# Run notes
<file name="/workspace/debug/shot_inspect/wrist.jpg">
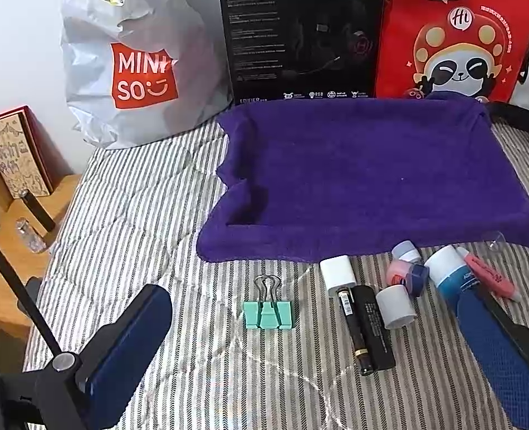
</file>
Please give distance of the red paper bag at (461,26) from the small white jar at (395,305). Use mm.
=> about 363 millimeters
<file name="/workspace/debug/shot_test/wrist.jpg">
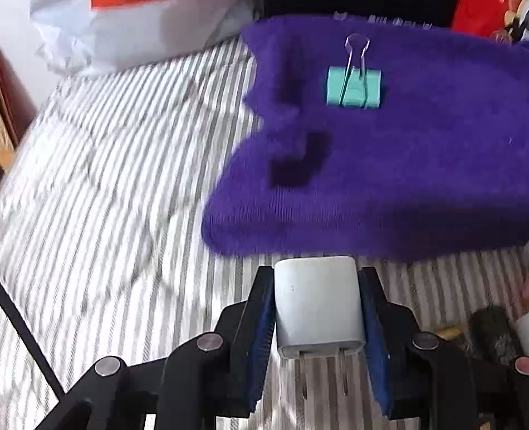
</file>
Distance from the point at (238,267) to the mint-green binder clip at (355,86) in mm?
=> about 160 millimeters
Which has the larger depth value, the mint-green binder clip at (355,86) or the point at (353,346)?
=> the mint-green binder clip at (355,86)
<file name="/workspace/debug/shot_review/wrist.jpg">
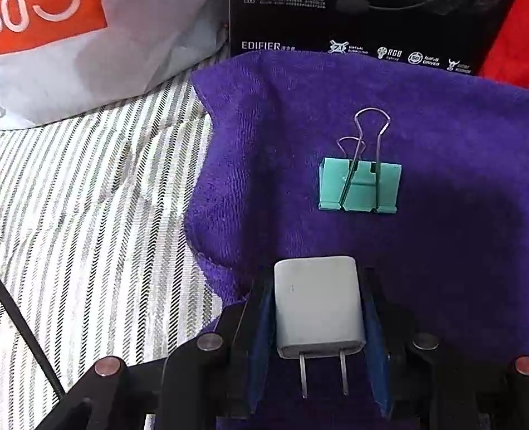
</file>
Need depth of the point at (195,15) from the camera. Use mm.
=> about 201 millimeters
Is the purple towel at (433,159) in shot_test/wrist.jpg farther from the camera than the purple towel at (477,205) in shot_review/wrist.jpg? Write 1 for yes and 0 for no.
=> 1
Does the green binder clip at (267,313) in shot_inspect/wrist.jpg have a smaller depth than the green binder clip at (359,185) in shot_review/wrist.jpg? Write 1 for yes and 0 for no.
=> 0
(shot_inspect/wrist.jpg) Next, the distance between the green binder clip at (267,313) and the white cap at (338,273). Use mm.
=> about 71 millimeters
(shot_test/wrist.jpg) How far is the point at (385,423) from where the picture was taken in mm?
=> about 134 millimeters
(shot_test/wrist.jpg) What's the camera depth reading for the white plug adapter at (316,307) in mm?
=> about 100 millimeters
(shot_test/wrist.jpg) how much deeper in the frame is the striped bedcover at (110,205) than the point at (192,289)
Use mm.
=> about 36 millimeters
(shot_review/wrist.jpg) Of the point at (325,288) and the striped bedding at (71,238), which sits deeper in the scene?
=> the striped bedding at (71,238)
